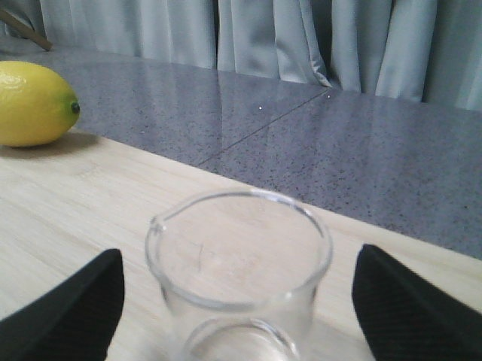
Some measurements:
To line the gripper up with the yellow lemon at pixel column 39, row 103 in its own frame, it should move 14.0 centimeters left and 2.5 centimeters up.
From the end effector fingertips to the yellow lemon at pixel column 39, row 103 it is 21.6 centimeters.
